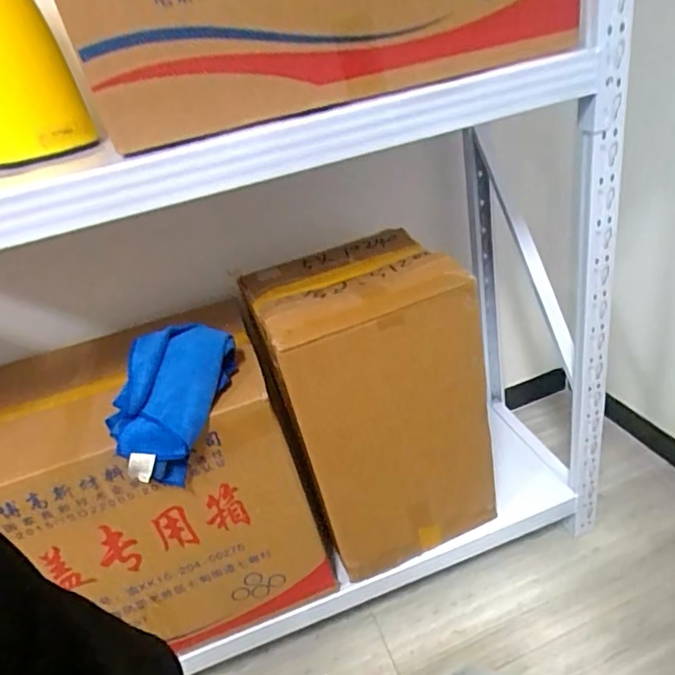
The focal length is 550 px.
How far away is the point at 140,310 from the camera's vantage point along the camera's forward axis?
105.5 centimetres

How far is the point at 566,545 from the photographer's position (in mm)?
1111

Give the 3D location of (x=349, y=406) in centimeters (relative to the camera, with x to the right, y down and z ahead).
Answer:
(1.9, 10.2, 80.2)

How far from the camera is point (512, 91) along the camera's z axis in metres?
0.661

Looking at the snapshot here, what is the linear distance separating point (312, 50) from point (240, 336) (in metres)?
0.474

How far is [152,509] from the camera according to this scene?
0.793 metres

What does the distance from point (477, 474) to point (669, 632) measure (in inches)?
17.47

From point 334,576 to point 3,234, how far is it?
2.376 ft

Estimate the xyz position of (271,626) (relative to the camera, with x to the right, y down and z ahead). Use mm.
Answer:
(-121, 529, 973)

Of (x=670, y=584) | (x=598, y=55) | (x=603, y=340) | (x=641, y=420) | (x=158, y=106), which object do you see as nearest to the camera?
(x=598, y=55)

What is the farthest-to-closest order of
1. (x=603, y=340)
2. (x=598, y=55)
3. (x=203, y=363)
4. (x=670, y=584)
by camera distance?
(x=670, y=584), (x=603, y=340), (x=203, y=363), (x=598, y=55)

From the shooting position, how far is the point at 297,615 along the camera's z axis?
98.2 cm

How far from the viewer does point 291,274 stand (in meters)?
0.944

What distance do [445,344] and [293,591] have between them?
1.699 feet

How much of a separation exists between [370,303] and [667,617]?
0.810 metres

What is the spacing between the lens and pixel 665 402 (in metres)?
1.309

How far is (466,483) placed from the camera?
97.3cm

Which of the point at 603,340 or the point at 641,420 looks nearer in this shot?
the point at 603,340

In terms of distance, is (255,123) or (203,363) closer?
(255,123)

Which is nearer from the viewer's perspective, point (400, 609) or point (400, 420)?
point (400, 420)

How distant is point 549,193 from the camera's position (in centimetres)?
93.3

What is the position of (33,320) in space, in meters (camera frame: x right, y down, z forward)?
(-0.553, -0.028, 1.045)

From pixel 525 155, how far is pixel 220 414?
0.575 metres
